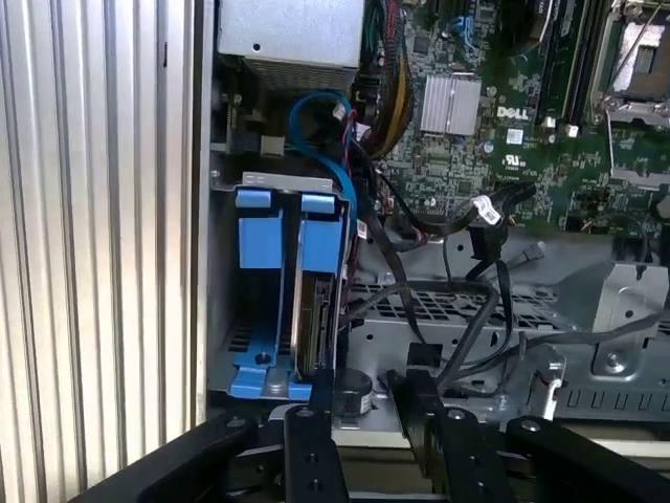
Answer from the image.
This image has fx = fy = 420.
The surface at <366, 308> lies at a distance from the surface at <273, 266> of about 4 in.
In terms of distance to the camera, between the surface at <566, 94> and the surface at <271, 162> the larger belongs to the surface at <566, 94>.
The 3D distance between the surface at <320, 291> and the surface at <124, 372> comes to 11 in.
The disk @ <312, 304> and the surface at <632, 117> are 12 in apart.
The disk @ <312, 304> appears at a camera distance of 9 in.
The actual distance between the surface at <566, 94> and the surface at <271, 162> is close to 9 in.
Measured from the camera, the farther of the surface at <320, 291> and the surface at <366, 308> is the surface at <366, 308>.
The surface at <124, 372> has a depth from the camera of 15 in.
